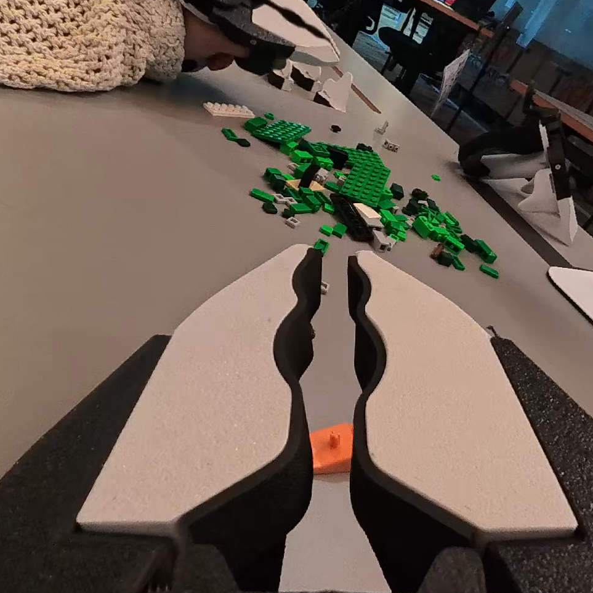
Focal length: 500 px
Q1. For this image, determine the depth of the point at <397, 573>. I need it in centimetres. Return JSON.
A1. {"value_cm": 17.5}

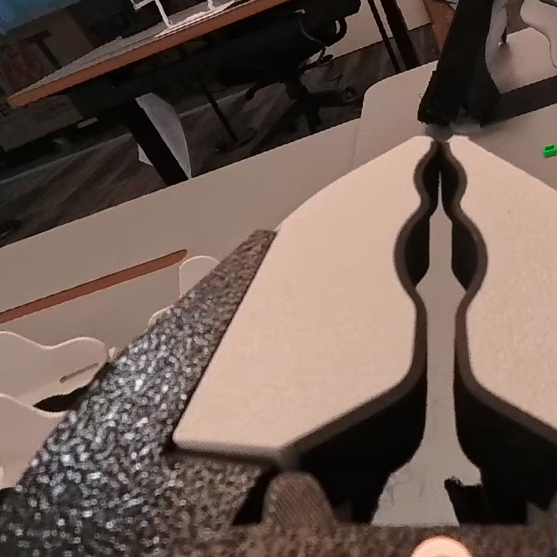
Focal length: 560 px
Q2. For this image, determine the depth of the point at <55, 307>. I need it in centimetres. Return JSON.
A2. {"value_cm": 52.4}

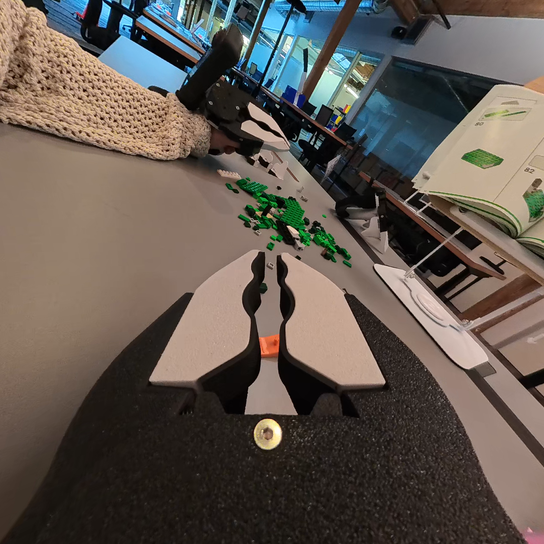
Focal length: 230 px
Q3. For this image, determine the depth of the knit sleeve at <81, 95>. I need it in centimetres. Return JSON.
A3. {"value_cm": 27.4}

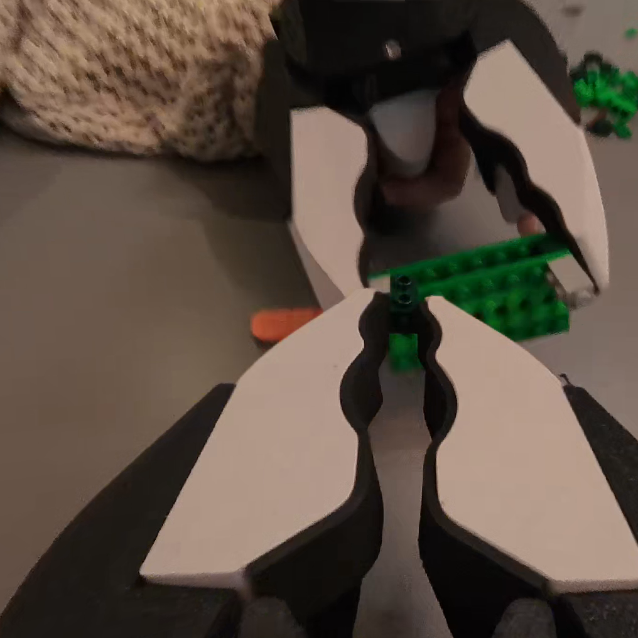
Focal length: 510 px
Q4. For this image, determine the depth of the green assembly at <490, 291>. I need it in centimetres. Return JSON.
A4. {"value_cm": 15.5}

